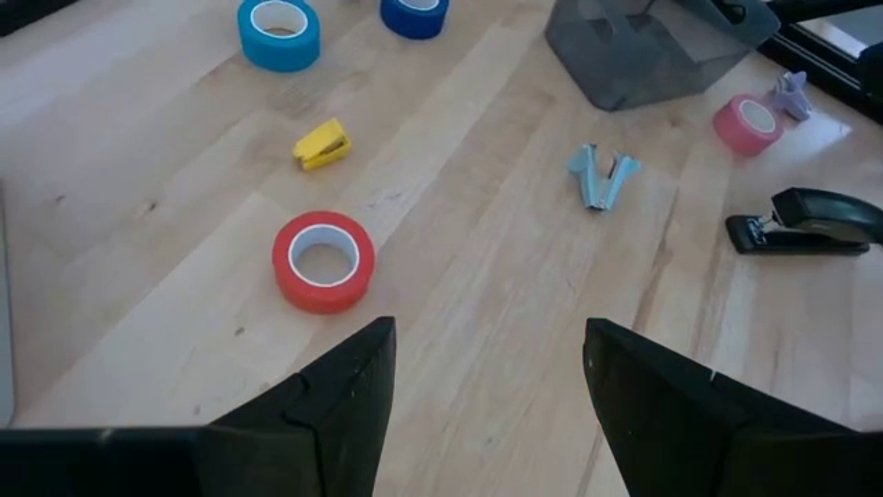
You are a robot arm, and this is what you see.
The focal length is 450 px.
Suppose something hits the blue tape roll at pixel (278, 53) on the side opposite the stapler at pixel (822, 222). Does the blue tape roll move left or right in the image? right
Suppose the robot picks up the blue tape roll, then the stapler. Which way does its hand move between the picks, right or left? right
